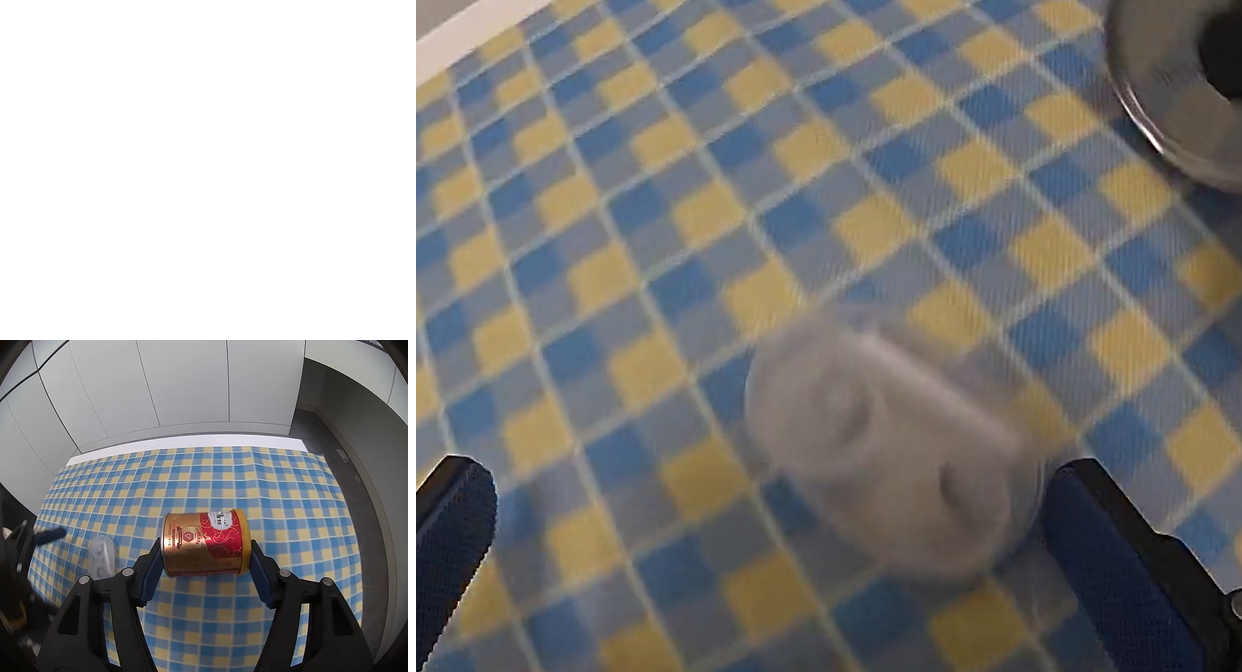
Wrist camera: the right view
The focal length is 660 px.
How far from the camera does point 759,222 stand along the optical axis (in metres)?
0.154

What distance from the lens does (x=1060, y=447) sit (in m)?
0.127

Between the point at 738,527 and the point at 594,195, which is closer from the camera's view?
the point at 738,527

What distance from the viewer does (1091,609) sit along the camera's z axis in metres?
0.097

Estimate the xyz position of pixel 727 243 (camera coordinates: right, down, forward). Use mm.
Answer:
(-24, -21, 152)

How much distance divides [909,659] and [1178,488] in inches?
2.51

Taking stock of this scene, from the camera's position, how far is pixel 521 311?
151mm

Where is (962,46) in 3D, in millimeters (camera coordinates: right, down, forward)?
(39, -80, 170)

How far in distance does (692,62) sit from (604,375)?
95 millimetres

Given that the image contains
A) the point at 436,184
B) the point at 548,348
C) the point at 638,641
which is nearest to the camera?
the point at 638,641

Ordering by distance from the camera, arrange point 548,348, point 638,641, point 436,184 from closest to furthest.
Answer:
point 638,641, point 548,348, point 436,184

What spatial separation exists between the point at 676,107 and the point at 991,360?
0.107 meters

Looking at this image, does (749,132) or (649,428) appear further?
(749,132)

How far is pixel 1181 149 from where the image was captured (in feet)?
0.450

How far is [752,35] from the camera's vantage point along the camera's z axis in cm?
17.8

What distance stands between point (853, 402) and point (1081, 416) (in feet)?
0.157

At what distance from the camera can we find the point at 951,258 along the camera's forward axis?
14.6cm

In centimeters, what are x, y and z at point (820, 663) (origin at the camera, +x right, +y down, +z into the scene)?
(0.0, 6.3, 11.6)

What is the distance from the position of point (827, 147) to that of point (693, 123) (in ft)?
0.123

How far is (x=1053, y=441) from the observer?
128mm

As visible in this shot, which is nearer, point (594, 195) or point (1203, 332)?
point (1203, 332)

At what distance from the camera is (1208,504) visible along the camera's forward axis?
11.9 cm

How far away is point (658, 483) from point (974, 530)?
0.064m
